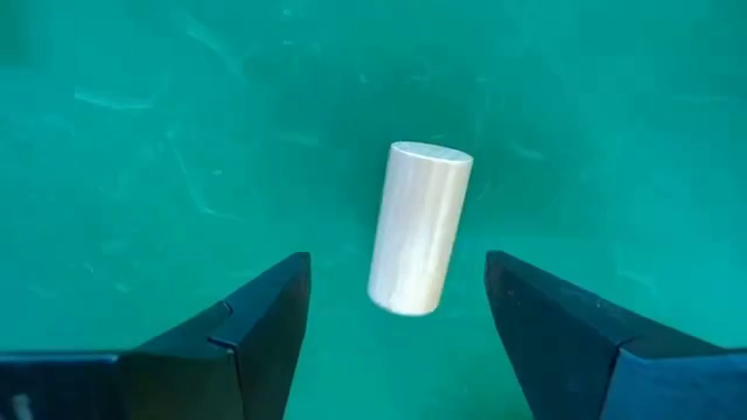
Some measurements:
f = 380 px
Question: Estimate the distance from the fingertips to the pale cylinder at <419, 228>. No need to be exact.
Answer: 3 cm

